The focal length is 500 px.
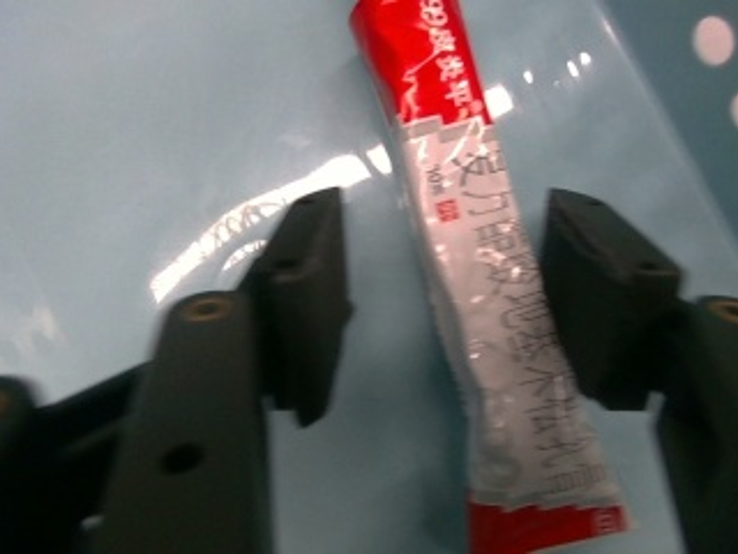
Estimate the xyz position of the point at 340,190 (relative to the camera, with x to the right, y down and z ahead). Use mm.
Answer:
(-6, -18, 108)

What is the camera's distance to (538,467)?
0.290 feet

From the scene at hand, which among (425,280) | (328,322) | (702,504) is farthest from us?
(425,280)

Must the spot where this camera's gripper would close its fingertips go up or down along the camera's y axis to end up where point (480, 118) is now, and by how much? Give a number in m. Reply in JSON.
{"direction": "up", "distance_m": 0.024}

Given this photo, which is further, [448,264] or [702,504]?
[448,264]

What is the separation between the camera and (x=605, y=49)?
0.107 m

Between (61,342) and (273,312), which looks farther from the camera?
(61,342)

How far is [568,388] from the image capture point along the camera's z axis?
0.088 metres

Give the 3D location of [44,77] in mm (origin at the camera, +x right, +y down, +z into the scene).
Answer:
(-71, -44, 115)

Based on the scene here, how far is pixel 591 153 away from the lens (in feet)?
0.351

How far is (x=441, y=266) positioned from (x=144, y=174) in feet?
0.227

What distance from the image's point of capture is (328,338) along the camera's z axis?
0.274ft

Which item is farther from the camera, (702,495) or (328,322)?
(328,322)

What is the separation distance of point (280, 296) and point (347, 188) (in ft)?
0.138

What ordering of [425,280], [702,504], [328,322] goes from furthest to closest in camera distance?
[425,280] → [328,322] → [702,504]

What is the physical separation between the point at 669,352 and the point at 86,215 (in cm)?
11.7

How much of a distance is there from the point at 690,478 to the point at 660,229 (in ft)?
0.197

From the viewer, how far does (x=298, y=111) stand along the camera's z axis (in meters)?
0.111

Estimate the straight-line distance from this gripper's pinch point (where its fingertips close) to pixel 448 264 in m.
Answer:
0.017

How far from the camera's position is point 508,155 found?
0.354 feet

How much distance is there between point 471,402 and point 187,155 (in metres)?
0.080

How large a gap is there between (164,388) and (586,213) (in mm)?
70

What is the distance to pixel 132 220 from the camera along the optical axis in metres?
0.113

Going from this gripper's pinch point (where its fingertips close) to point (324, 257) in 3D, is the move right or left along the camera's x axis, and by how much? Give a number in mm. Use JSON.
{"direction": "left", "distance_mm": 21}

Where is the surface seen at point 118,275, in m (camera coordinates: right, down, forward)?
(-0.054, 0.000, 0.113)

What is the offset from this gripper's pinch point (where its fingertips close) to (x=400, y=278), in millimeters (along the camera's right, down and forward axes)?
(-7, 5, 2)

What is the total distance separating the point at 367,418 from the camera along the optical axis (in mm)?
109
